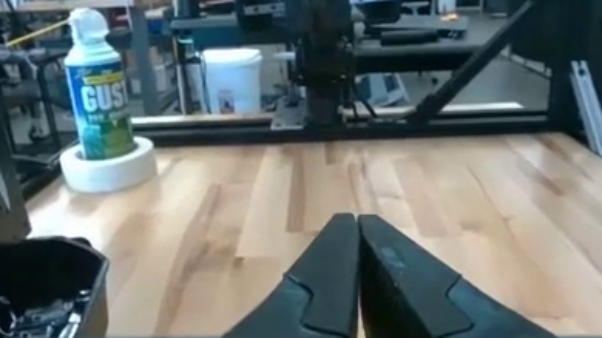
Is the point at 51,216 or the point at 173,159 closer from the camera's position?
the point at 51,216

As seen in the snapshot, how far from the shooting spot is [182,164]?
70.9 centimetres

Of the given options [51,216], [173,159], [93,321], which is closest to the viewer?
[93,321]

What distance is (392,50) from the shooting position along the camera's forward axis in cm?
123.6

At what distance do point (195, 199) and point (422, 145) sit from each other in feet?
1.11

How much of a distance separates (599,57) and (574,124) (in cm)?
10.3

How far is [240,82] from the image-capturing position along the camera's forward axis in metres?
3.03

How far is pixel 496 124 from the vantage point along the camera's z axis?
0.77 meters

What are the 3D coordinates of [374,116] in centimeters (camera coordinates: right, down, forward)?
(12.0, -8.6, 81.0)

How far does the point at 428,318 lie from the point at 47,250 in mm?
284

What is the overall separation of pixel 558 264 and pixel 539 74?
46.7 cm

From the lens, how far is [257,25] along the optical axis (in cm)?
58.2

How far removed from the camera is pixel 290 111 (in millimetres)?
831

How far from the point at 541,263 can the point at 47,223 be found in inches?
19.91

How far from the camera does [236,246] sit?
19.27 inches

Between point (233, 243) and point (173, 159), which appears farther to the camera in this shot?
point (173, 159)

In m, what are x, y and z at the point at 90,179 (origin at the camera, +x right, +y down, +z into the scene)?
(-0.261, 0.013, 0.626)

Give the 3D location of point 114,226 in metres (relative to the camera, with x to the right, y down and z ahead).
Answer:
(-0.199, 0.061, 0.541)

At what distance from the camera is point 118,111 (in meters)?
0.63

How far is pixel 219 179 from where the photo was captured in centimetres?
64.7

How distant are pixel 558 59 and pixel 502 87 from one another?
4.10 inches

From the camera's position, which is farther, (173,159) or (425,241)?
(173,159)

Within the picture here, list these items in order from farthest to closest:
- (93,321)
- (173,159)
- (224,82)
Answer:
(224,82)
(173,159)
(93,321)
